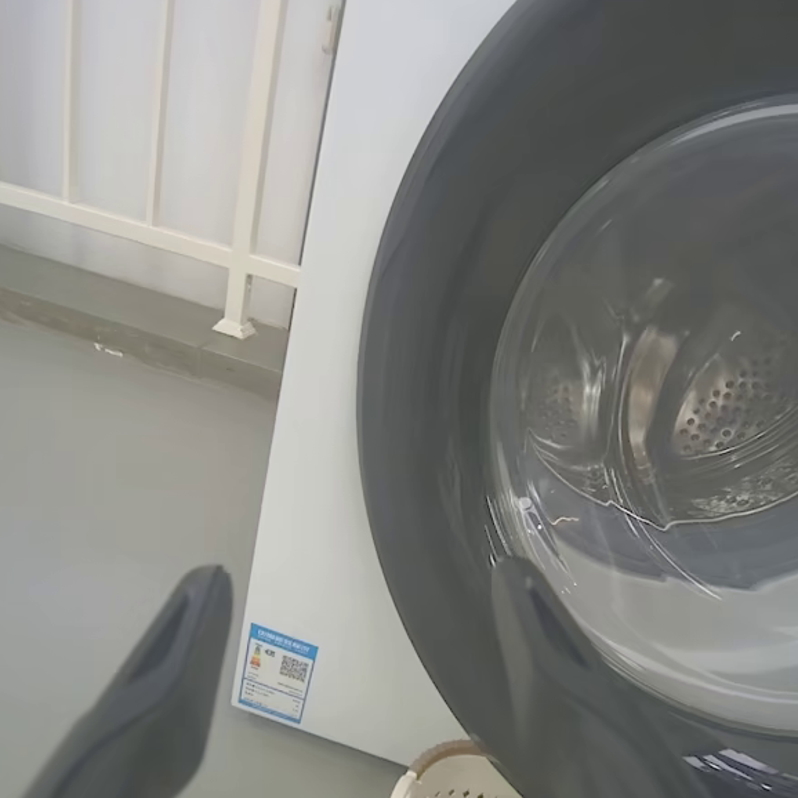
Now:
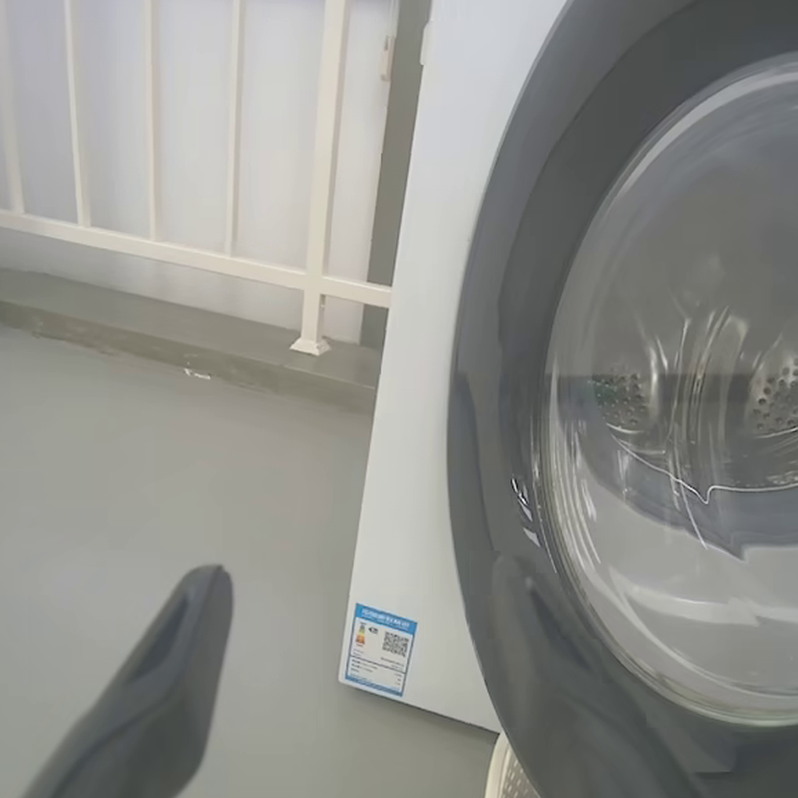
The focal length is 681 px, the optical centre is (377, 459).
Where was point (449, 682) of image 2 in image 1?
[350, 711]
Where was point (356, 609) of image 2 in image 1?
[252, 629]
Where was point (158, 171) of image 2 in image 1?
[76, 127]
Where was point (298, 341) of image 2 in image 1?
[222, 322]
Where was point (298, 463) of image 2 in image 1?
[211, 455]
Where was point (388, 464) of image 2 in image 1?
[291, 475]
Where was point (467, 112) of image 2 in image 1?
[395, 83]
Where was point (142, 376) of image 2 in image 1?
[48, 349]
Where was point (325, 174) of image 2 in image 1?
[258, 146]
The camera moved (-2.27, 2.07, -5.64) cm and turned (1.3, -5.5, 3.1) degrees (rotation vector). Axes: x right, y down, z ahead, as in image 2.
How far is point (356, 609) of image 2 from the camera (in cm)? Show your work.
In image 1: (252, 629)
Lens distortion: small
With the camera's turn undone = (252, 629) rotated by (-1.3, 5.5, -3.1) degrees = (328, 648)
Disparity in y = 648 - 609 = 39 px
Pixels from centre = 648 - 459 = 189 px
Depth = (focal length * move down - pixels from centre * move ahead) / disparity = (681 * 2.07 - 189 * (-5.64)) / 39 = (1409.67 - (-1065.96)) / 39 = 2475.63 / 39 = 63.5 cm
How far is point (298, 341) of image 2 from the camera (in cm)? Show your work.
In image 1: (222, 322)
Lens distortion: small
With the camera's turn undone = (222, 322) rotated by (-1.3, 5.5, -3.1) degrees = (283, 347)
Disparity in x = 283 - 298 = -15 px
Pixels from centre = 283 - 377 = -94 px
Depth = (focal length * move right - pixels from centre * move ahead) / disparity = (681 * (-2.27) - (-94) * (-5.64)) / (-15) = (-1545.87 - 530.16) / (-15) = -2076.03 / (-15) = 138.4 cm
